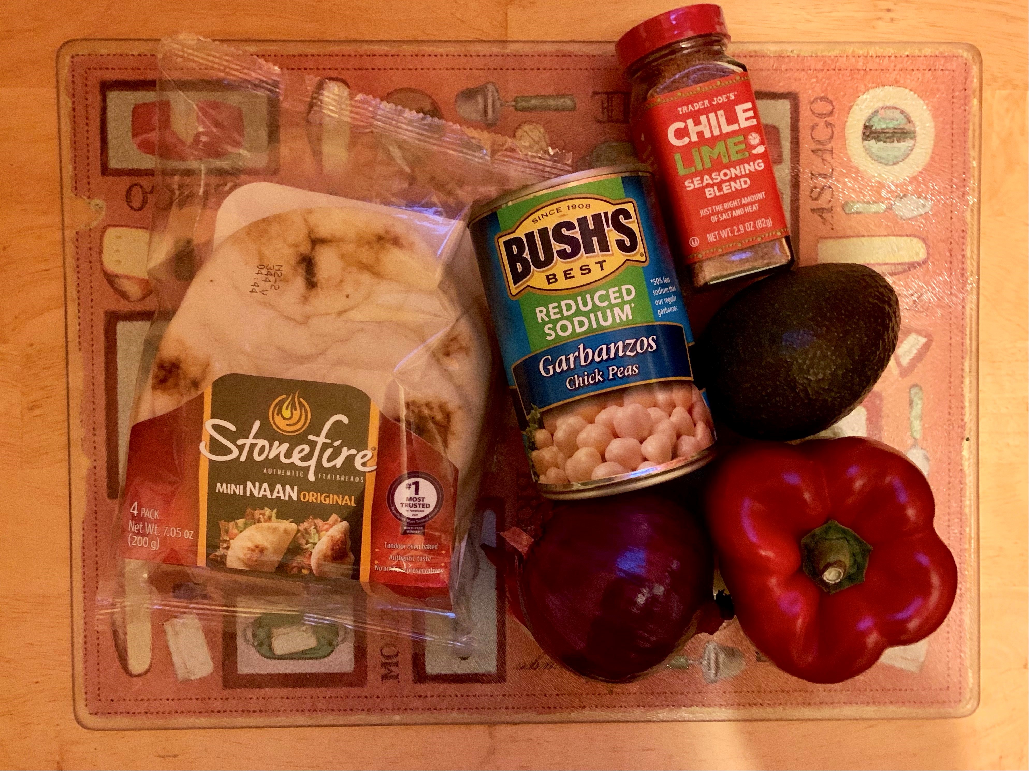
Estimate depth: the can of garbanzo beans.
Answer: 13.6 inches
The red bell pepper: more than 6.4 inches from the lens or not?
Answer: yep
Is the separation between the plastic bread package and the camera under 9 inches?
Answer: nope
